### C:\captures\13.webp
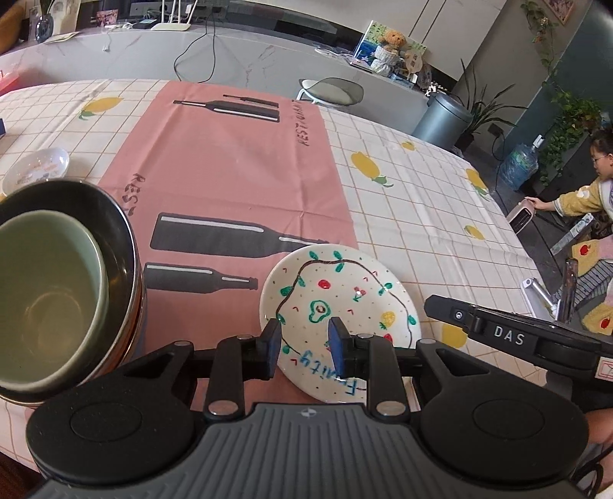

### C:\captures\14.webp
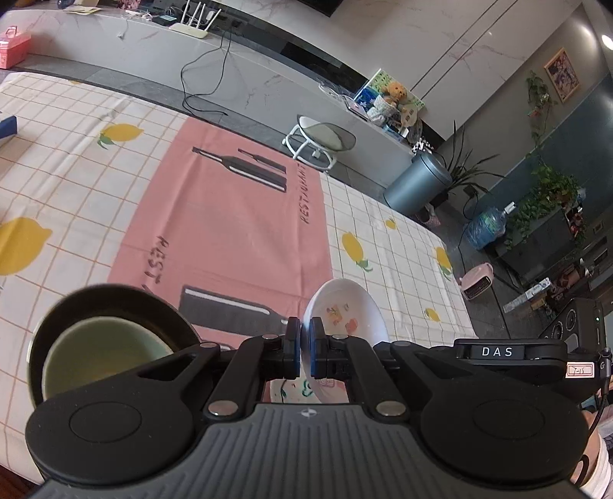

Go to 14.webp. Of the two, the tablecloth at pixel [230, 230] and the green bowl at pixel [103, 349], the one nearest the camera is the green bowl.
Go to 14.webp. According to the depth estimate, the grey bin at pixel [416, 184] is 148.5 cm from the camera.
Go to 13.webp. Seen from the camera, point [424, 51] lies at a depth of 127.3 cm.
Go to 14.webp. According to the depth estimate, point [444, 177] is 140.5 cm from the camera.
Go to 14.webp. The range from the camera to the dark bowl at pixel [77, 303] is 12.8 cm.
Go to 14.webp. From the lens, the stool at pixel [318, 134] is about 115.5 cm away.
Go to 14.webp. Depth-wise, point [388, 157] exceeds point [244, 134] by 33.1 cm.
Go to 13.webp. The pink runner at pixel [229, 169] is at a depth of 30.3 cm.
